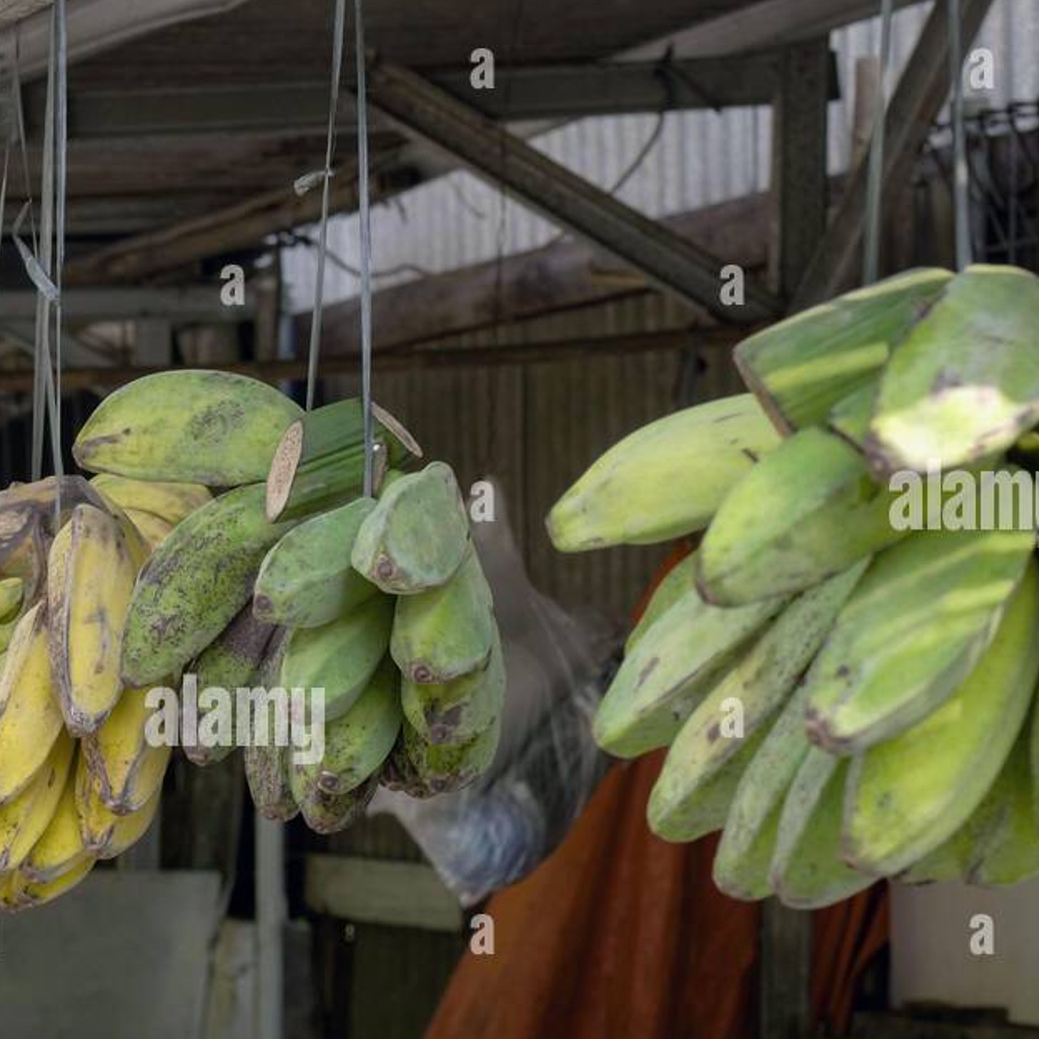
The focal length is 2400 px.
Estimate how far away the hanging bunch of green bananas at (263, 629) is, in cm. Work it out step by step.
Edges: (281, 390), (281, 822)
True size ≈ 27.4 cm
Size in pixels = 822 − 390 = 432 px
Depth = focal length × true size ÷ size in pixels = 2400 × 27.4 ÷ 432 = 152.2 cm
